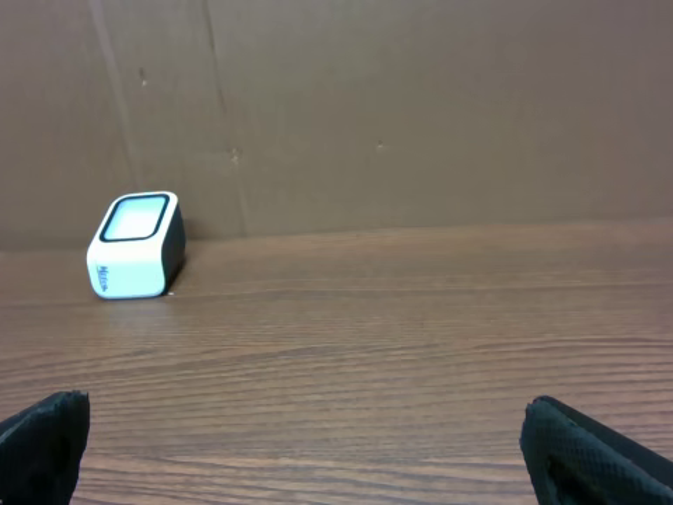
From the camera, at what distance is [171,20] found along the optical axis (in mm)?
533

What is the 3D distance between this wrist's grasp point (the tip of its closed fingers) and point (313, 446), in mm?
240

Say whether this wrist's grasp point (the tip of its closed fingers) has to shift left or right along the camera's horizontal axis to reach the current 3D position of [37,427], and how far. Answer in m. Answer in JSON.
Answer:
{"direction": "left", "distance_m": 0.046}

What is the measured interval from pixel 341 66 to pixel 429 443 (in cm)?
43.1

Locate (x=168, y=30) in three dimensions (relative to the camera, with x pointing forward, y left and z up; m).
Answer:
(0.538, 0.204, 0.271)

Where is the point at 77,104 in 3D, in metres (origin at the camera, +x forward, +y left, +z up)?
(0.582, 0.346, 0.198)

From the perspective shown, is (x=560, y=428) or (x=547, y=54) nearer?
(x=560, y=428)

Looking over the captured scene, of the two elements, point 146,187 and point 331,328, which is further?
point 146,187

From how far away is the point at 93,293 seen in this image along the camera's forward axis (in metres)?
0.531

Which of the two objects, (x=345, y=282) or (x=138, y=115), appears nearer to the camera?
(x=345, y=282)

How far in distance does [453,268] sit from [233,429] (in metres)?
0.306

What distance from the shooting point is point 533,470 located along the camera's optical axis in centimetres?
9.4

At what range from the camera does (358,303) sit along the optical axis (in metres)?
0.472

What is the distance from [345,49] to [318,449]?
1.450 feet

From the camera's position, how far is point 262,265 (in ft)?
1.850

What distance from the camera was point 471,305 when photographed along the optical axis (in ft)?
1.494

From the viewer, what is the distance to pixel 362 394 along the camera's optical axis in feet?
1.164

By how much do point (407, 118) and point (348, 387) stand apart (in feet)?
1.163

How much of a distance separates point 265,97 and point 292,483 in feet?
1.467

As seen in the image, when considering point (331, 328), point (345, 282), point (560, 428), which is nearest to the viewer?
point (560, 428)

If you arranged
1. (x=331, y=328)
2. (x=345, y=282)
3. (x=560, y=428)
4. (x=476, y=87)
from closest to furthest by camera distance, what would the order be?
(x=560, y=428)
(x=331, y=328)
(x=345, y=282)
(x=476, y=87)

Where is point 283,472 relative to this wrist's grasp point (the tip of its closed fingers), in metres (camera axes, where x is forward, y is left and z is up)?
(0.201, 0.028, -0.109)

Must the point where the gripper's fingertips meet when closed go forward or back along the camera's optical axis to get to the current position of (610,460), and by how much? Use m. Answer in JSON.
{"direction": "back", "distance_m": 0.023}

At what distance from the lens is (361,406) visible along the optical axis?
34.4cm

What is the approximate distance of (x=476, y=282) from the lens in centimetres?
49.4

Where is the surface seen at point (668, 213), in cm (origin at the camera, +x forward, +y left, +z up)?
(61.1, -42.7, 5.0)

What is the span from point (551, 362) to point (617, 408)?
0.056m
